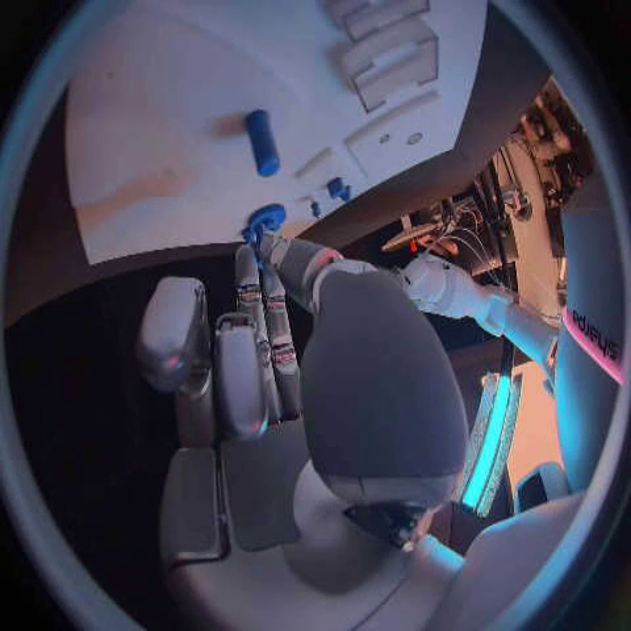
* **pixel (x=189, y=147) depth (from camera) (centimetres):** 9.3
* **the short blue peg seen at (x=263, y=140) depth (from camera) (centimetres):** 8.8
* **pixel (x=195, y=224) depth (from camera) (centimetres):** 18.4
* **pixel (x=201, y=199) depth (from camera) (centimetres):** 15.3
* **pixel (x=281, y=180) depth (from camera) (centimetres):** 19.3
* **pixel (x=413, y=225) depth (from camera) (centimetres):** 138.7
